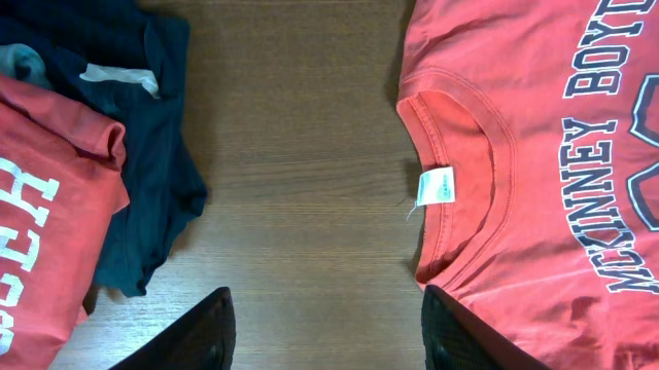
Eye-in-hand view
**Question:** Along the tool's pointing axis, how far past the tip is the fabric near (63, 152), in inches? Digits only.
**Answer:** 5.6

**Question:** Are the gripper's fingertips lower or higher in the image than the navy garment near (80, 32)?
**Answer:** Lower.

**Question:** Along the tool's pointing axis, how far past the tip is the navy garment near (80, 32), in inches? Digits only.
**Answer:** 8.9

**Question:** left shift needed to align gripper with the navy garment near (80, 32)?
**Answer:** Yes.

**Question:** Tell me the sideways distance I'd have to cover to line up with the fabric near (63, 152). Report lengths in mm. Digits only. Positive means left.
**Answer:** 184

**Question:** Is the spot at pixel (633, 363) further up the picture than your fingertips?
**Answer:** No.

